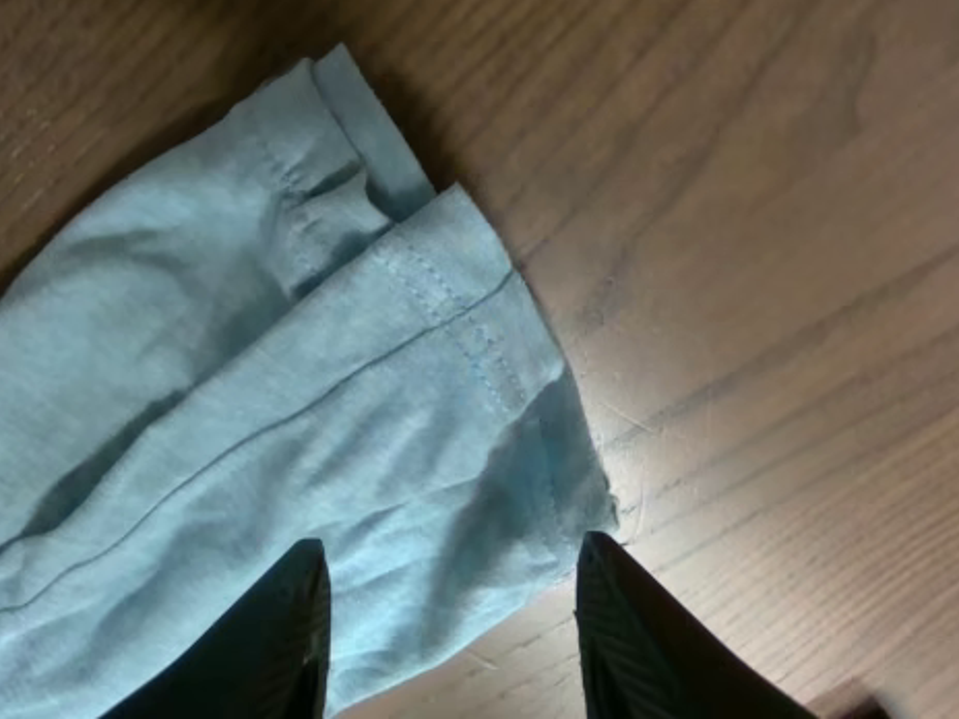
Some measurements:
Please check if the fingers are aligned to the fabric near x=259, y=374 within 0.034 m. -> no
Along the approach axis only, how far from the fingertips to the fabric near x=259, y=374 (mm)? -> roughly 74 mm
